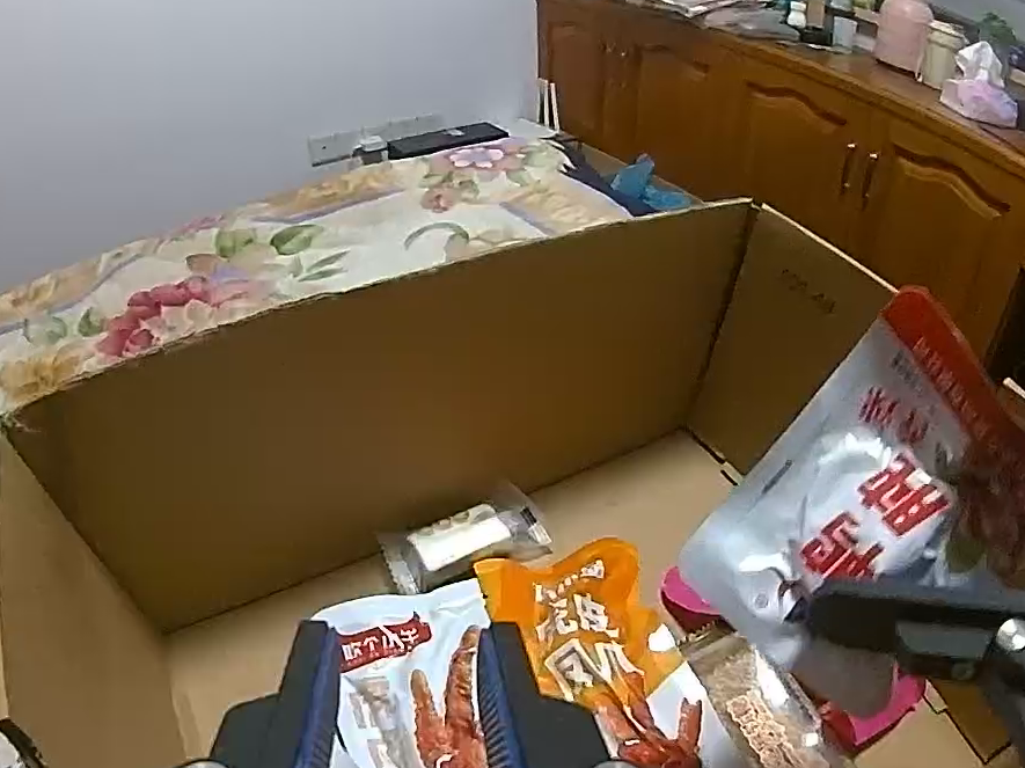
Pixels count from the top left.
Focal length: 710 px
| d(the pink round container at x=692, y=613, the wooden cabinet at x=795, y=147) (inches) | 56.1 |
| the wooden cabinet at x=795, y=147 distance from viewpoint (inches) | 49.2 |
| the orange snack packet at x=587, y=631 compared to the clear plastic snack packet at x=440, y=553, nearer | orange snack packet |
